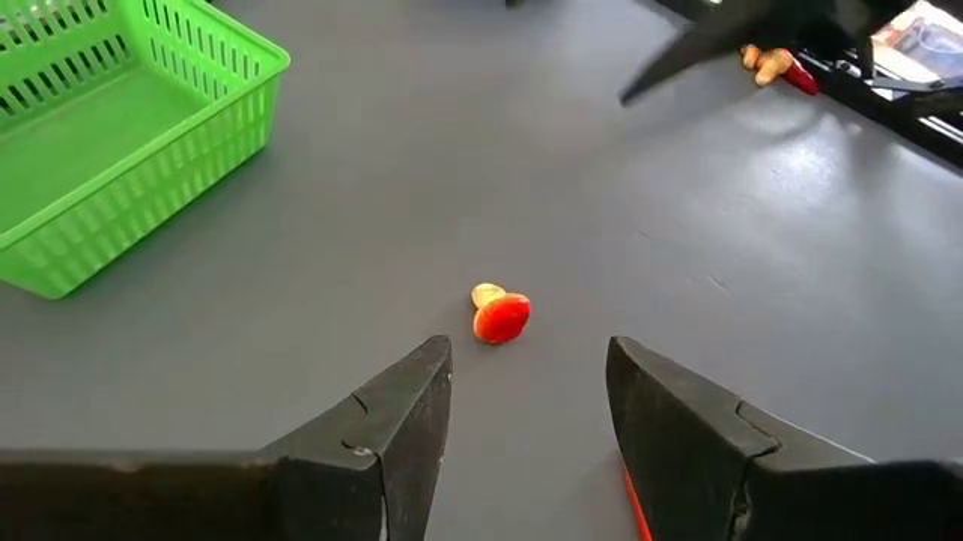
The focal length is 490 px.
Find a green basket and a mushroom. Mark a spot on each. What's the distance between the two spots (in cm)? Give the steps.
Green basket: at (139, 77), depth ≈ 26.8 cm
Mushroom: at (503, 307), depth ≈ 22.8 cm
Difference in the image plane ≈ 23.7 cm
Depth difference = 26.8 − 22.8 = 4.0 cm
Straight-line distance = √(difference in the image plane² + depth difference²) = √(23.7² + 4.0²) = 24.0 cm
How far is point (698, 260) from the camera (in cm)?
31.0
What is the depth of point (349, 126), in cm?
29.3
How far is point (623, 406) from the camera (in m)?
0.093
